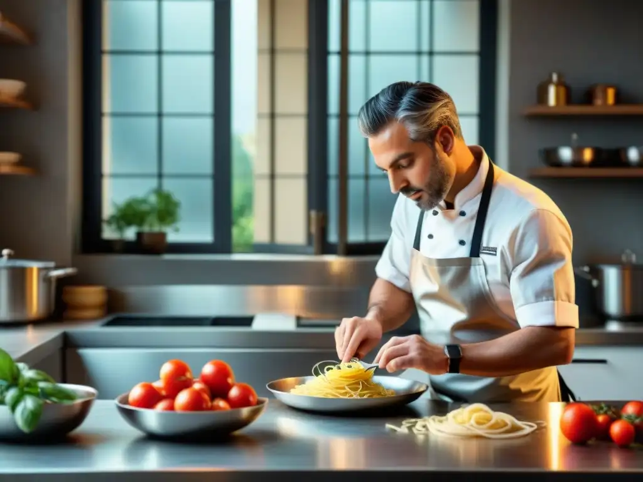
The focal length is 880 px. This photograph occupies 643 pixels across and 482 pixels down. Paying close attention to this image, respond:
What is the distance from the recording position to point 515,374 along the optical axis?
251cm

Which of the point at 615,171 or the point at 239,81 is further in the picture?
the point at 239,81

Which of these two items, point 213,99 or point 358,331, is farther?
point 213,99

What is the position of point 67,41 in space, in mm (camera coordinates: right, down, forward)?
(-1224, -961, 4242)

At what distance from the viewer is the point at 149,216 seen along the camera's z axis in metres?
4.54

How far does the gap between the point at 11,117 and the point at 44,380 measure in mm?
2709

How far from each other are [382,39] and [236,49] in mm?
6726

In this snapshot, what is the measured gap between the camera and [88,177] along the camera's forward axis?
4551mm

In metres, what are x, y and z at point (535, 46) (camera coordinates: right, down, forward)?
(1.06, -0.96, 4.35)

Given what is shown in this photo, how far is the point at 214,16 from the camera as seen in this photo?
15.1 feet

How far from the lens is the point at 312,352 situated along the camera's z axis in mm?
3680

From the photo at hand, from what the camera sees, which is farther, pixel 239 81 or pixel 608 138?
pixel 239 81

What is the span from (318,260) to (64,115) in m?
1.41

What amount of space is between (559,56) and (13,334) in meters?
2.85

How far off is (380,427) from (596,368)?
1.96 meters

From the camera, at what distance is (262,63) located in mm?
4492

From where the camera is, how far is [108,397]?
3.66 m

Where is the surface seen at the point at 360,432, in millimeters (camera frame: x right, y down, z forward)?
(84, 418, 1925)

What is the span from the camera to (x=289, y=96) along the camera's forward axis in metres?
4.48

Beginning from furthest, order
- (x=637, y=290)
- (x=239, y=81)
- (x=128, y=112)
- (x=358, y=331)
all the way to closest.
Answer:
(x=239, y=81), (x=128, y=112), (x=637, y=290), (x=358, y=331)

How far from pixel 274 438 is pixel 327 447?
5.3 inches

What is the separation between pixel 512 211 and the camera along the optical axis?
2389 millimetres

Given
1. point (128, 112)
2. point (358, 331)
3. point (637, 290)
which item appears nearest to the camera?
point (358, 331)
